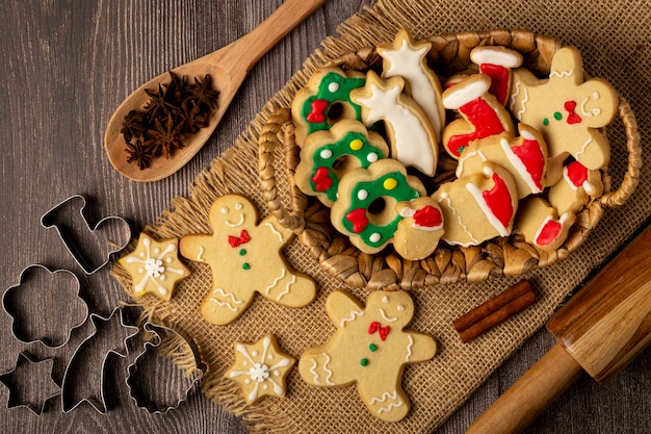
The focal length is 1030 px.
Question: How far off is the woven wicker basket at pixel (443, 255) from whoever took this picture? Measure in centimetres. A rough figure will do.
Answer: Around 74 centimetres.

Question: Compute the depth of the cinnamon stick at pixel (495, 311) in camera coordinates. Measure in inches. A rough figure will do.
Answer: It's roughly 31 inches from the lens.

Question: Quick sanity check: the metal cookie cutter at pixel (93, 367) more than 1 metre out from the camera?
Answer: No.

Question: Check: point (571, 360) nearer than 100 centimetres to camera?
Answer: Yes.

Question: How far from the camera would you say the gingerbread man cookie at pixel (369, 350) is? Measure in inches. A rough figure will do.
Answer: 31 inches from the camera.

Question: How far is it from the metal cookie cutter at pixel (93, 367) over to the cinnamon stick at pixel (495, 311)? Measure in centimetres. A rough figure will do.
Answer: Just about 32 centimetres.

